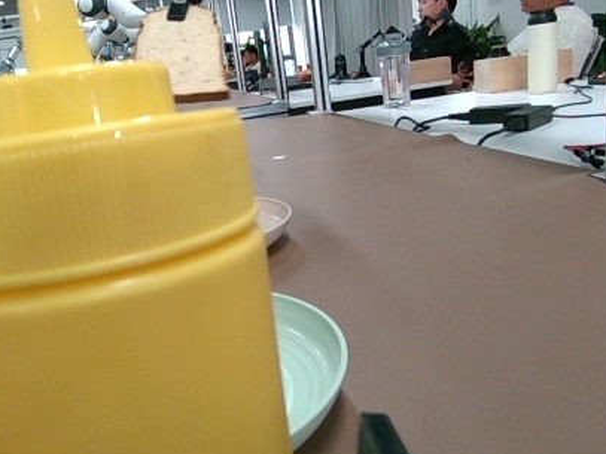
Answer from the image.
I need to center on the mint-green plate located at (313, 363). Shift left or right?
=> right
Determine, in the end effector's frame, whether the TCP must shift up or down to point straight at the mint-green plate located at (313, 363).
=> down
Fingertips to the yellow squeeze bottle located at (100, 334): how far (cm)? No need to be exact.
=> around 9 cm
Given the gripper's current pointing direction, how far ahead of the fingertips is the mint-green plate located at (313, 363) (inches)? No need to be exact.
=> around 6 in
